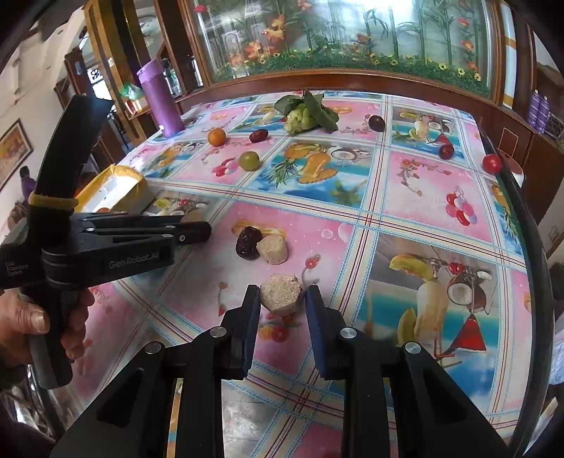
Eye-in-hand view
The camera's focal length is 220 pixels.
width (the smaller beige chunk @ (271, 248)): 2 centimetres
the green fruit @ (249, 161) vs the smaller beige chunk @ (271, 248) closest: The smaller beige chunk
